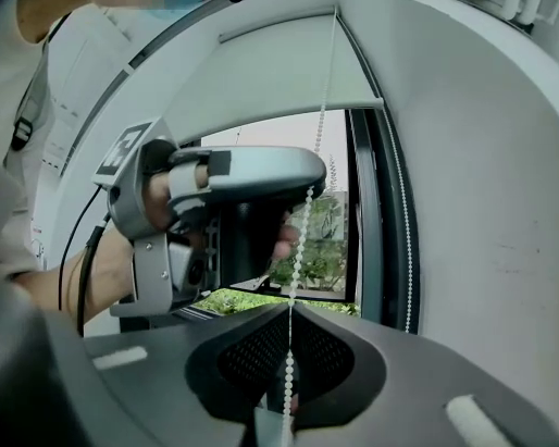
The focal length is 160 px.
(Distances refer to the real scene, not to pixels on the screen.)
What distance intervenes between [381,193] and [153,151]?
1.090 ft

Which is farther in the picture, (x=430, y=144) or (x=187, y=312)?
(x=187, y=312)

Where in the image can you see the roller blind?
(272, 71)

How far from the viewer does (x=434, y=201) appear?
0.152 meters

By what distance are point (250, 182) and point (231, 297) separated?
795 mm

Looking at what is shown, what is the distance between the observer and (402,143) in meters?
0.228

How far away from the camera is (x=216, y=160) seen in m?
0.096

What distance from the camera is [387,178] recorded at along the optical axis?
0.806 ft

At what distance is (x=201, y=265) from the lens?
4.33 inches

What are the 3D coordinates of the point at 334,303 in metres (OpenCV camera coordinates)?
(0.205, 0.308, 0.562)

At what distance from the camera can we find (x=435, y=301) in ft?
0.445

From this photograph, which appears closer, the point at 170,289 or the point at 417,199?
the point at 170,289

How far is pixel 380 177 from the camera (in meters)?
0.279

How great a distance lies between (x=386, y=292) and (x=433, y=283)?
0.095 m

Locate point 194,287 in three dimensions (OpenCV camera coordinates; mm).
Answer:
(-60, 44, 104)

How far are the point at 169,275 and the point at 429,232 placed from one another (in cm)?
27.6

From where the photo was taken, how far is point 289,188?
105 mm
